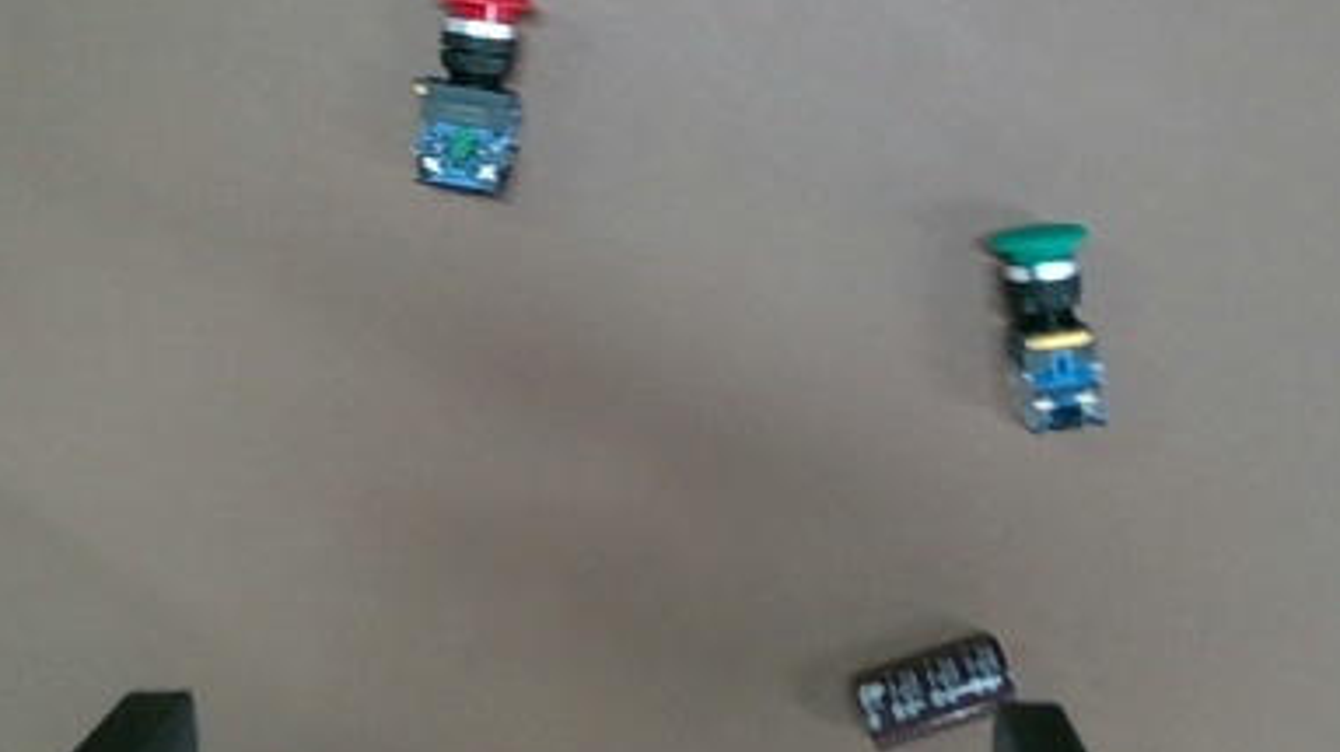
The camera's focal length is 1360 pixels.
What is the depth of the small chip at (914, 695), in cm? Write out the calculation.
Physical size ≈ 6.0 cm
Opposite edges: (862, 713), (1004, 666)
Apparent size = √((1004 - 862)² + (713 - 666)²) = 150 px
Distance = focal length · physical size / apparent size = 1360 · 6.0 / 150 = 54.4 cm
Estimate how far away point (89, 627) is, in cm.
57.0
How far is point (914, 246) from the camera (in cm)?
55.0
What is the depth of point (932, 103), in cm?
54.5
